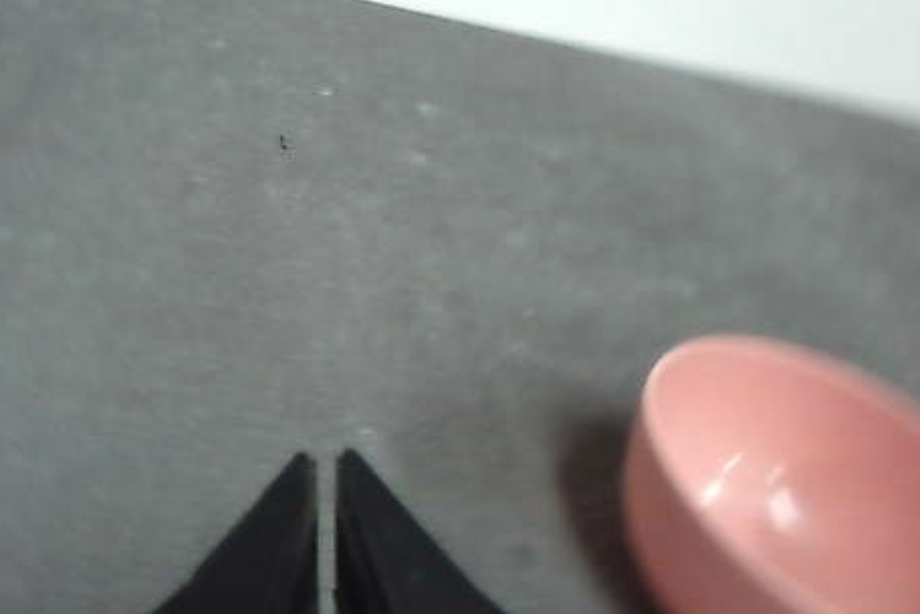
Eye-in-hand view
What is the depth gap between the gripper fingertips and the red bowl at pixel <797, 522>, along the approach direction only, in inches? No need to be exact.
6in.
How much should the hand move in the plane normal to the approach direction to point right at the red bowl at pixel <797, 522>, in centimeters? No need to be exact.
Right: 16cm, then down: 12cm.
